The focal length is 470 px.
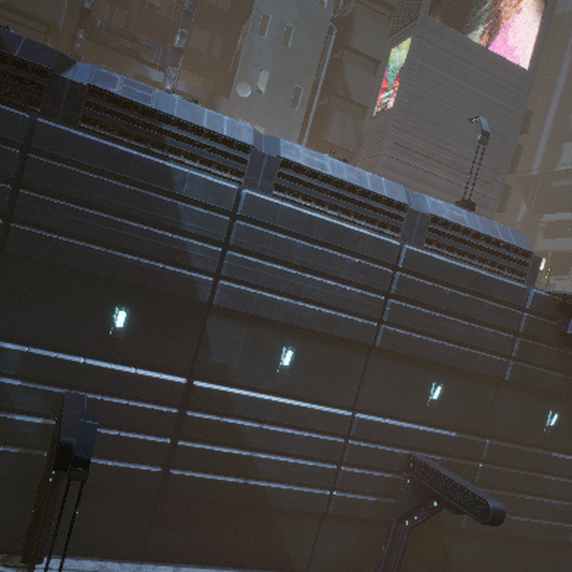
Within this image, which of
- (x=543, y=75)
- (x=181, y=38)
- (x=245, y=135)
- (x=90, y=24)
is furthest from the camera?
(x=543, y=75)

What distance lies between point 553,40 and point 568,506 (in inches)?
2169

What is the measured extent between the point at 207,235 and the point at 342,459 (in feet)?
29.6

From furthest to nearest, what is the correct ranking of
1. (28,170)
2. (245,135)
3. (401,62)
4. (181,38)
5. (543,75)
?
(543,75) → (401,62) → (181,38) → (245,135) → (28,170)

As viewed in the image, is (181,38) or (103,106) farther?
(181,38)

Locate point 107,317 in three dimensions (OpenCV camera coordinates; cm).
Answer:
(-517, 92, 1287)

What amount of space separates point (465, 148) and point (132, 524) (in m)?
28.7

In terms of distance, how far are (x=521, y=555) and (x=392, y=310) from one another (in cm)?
1259

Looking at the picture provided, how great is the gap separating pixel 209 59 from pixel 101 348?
23900 mm

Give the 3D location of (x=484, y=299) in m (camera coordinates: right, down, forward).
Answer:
(7.07, 0.57, 18.40)

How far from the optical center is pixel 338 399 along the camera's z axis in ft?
53.4

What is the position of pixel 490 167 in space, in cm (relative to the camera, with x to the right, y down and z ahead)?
(1270, -744, 3261)

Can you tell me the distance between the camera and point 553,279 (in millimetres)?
50159

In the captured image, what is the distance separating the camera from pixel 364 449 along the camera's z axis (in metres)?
16.6

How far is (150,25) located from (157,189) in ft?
58.3

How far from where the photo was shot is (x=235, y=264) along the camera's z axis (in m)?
14.2

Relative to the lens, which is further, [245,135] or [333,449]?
[333,449]

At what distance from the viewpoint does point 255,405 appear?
14.8m

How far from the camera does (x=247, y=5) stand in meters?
29.1

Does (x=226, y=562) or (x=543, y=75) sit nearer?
(x=226, y=562)

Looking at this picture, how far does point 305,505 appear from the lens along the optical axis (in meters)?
15.8

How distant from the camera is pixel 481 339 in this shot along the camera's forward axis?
60.4ft

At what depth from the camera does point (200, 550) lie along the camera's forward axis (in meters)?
14.6
